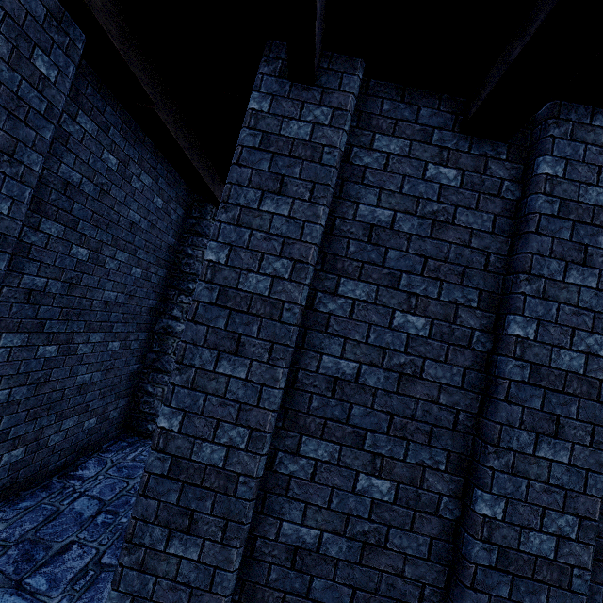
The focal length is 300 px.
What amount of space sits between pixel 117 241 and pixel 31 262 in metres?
1.55

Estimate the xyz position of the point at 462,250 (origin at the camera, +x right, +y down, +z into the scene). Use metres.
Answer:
(1.53, -0.49, 2.88)

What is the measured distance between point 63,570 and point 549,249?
6.16 m

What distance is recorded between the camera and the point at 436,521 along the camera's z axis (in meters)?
2.65

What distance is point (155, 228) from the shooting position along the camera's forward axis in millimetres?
6289

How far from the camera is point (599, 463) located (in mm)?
2480

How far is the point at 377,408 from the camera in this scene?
275cm

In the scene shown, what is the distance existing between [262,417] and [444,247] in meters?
2.30

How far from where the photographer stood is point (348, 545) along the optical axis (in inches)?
104

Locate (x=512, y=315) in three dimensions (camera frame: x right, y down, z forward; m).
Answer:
(1.85, 0.12, 2.64)

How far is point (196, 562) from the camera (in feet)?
8.09

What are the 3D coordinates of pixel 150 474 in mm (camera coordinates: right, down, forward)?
(-1275, 1458, 2543)

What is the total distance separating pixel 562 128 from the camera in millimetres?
2773

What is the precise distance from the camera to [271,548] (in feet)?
8.70

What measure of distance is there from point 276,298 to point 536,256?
7.63 feet

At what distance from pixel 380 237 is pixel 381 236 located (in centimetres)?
2

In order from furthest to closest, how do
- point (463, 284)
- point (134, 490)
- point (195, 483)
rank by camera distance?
point (134, 490)
point (463, 284)
point (195, 483)

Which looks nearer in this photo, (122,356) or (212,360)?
(212,360)

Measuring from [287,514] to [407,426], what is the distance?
1.33 metres

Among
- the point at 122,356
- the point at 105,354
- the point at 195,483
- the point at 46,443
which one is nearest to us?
the point at 195,483

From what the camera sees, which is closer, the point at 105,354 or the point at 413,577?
the point at 413,577

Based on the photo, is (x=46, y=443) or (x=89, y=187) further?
(x=46, y=443)

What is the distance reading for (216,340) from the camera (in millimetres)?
2645
